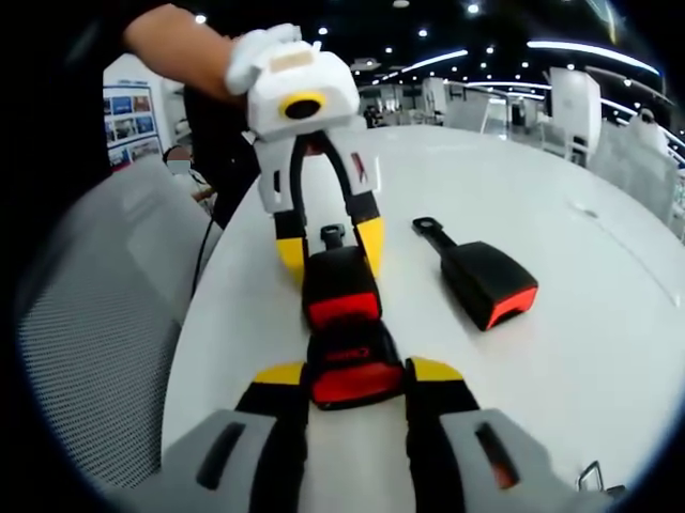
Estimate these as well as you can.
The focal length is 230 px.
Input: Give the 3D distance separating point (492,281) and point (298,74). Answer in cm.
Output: 16.9cm
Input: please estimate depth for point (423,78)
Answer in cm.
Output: 445.1cm
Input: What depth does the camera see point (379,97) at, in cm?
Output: 505.4cm
